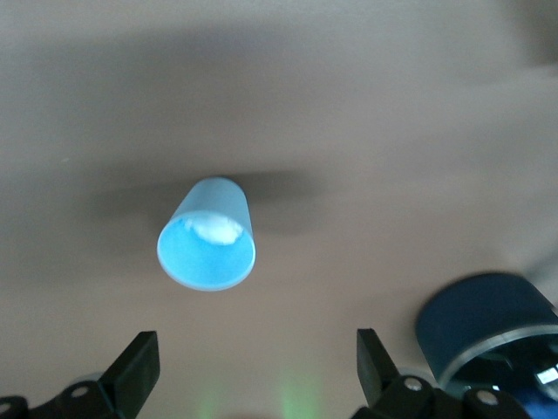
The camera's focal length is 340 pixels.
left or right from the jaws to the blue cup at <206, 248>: Left.
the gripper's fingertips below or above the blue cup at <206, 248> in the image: Below.
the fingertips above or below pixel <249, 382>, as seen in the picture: Above.
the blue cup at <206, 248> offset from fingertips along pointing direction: 15.9 centimetres.
